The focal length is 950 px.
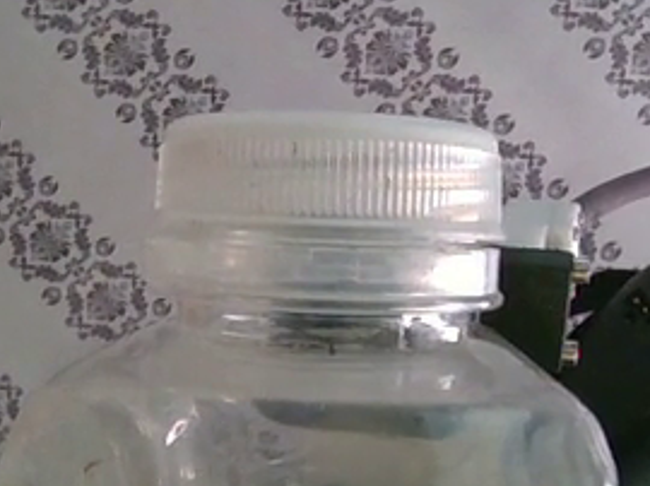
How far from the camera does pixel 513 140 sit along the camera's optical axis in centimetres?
65.4

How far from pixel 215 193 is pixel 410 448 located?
0.032m

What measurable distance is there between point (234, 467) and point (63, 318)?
633 mm

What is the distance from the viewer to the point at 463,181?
3.64 inches

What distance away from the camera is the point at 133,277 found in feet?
2.225

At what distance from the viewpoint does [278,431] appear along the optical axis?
8.2 centimetres

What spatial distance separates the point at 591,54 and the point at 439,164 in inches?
23.03

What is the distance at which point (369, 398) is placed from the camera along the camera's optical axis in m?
0.084

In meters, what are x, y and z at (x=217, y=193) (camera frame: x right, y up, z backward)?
(-0.011, 0.005, -0.096)

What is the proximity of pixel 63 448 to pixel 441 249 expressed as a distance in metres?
0.040

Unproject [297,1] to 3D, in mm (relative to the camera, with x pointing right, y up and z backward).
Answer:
(-19, 162, -635)

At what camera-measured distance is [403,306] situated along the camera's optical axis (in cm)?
9.1

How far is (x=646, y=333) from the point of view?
0.844 feet

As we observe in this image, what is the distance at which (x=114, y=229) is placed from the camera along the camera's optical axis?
2.199 ft

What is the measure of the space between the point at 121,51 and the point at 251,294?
0.583m

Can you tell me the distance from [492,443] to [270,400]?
0.064 ft

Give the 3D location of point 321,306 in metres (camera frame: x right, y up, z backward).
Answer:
(0.000, -0.006, -0.090)

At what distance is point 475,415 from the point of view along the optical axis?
8.4 centimetres
